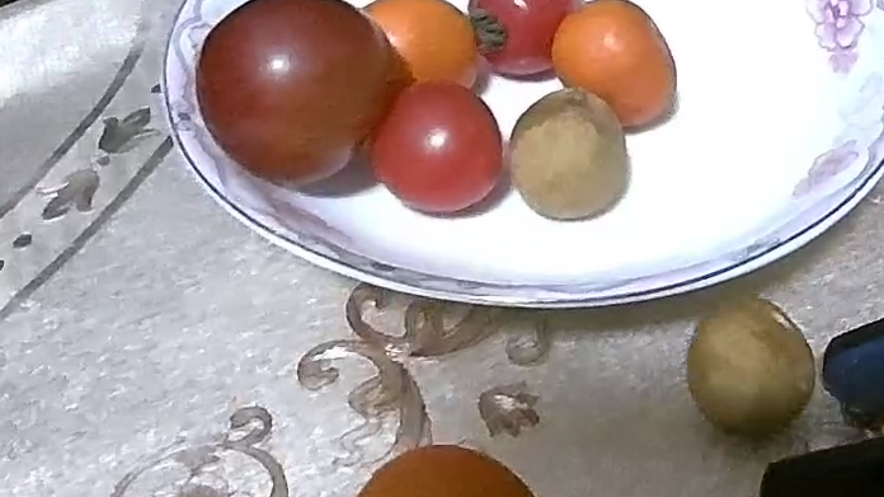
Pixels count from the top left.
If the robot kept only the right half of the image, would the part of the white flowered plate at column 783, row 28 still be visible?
yes

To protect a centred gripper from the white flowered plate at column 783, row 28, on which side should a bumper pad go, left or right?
right

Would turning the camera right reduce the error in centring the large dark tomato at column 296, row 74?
no

